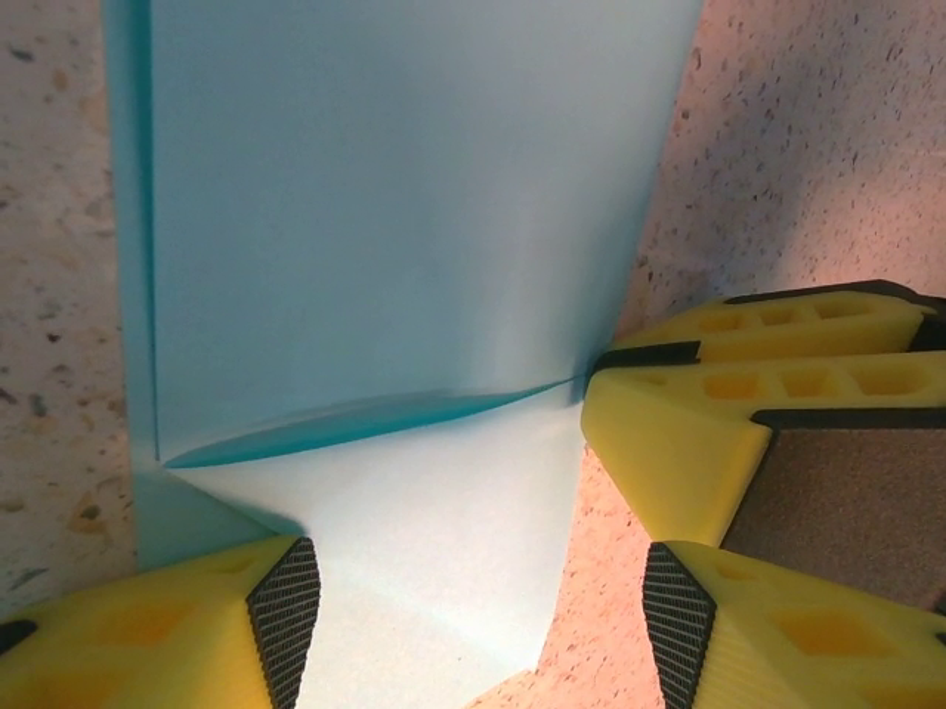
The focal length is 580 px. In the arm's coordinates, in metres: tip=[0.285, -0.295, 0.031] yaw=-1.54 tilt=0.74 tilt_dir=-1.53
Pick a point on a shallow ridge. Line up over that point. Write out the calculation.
Shallow ridge: at (370, 421)
Where the gripper would land: (406, 501)
Offset right in the picture ≈ -0.006 m
Offset up in the picture ≈ 0.020 m
Picture right, in the arm's axes = (cos(yaw), sin(yaw)) = (cos(-1.54), sin(-1.54)) = (0.031, -1.000)
Picture up, in the arm's axes = (-sin(yaw), cos(yaw)) = (1.000, 0.031)
Move = offset right · picture right + offset up · picture up = -0.006 · (0.031, -1.000) + 0.020 · (1.000, 0.031) = (0.020, 0.007) m
Target = tip + move = (0.285, -0.295) + (0.020, 0.007) = (0.305, -0.288) m
Length of the move = √(0.020² + 0.007²) = 0.021 m
Lined up before the move (within 0.02 m)? 0.021 ≥ 0.02, so no
